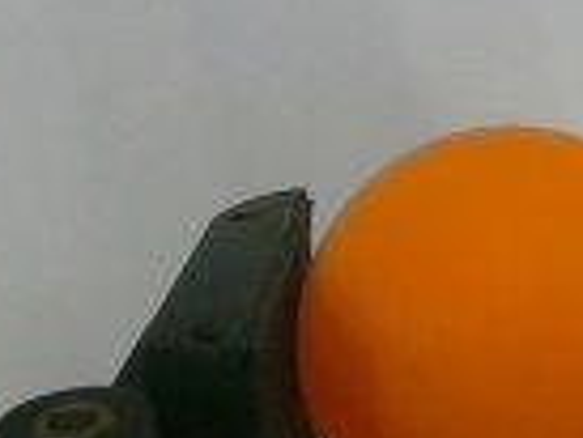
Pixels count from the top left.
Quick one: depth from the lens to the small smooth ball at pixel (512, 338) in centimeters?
It's roughly 8.0 centimeters from the lens.
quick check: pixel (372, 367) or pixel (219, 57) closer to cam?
pixel (372, 367)
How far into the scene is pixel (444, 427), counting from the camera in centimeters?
The depth is 8.2 centimeters.
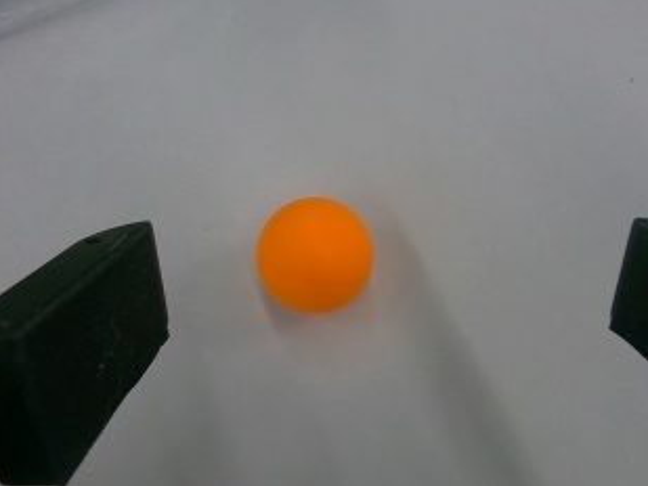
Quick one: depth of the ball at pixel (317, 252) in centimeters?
It's roughly 14.2 centimeters from the lens.
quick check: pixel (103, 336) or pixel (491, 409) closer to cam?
pixel (103, 336)
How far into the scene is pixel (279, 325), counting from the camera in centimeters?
The depth is 17.2 centimeters.
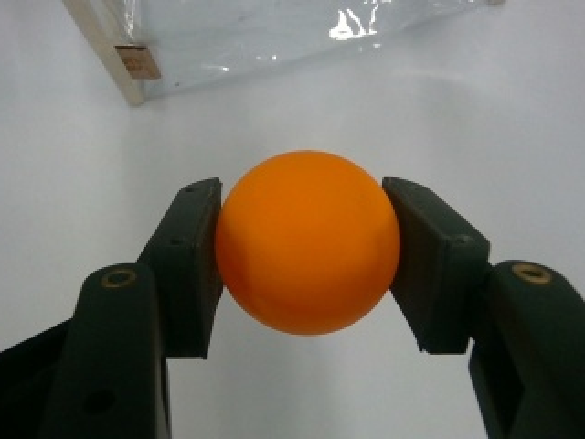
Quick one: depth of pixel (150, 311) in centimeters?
It's roughly 6.3 centimeters from the lens.
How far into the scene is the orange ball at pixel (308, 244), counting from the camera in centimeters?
The depth is 8.4 centimeters.
